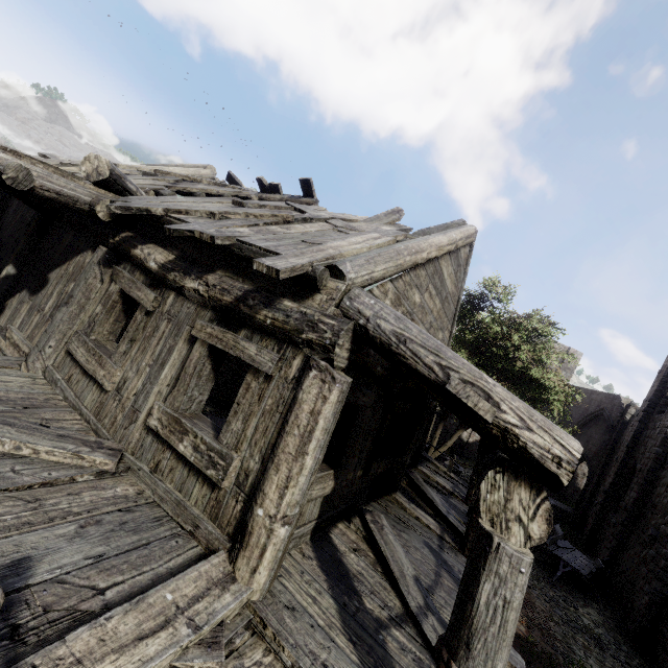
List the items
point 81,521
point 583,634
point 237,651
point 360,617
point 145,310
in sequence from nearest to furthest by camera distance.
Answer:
point 237,651 < point 81,521 < point 360,617 < point 145,310 < point 583,634

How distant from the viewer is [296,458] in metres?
3.18

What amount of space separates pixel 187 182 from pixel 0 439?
24.9 feet

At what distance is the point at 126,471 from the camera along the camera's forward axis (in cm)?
398

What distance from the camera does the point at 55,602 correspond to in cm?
234

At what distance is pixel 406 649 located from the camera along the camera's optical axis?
351 centimetres

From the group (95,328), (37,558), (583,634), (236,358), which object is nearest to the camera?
(37,558)

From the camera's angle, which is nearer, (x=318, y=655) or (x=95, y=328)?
(x=318, y=655)

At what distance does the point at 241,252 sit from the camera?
4.00 m

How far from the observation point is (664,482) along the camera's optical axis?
14086 millimetres

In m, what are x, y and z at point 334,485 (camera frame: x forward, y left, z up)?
(4.59, -0.01, -2.09)

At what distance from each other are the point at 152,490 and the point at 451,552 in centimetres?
541

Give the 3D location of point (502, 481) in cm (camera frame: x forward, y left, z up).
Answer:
(278, -140, -123)

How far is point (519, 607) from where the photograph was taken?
2.45 m

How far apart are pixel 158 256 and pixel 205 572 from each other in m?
4.07

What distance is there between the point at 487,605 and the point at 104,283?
6463 mm

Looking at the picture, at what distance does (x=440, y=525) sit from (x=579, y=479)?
32681mm

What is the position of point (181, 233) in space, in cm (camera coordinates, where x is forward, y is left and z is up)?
(402, 184, 121)

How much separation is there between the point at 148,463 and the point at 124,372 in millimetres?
1421

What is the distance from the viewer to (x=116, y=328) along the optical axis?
545 cm

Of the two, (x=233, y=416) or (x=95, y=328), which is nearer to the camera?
(x=233, y=416)

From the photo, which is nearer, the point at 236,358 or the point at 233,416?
the point at 233,416

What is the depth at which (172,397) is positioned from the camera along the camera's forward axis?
13.2 feet
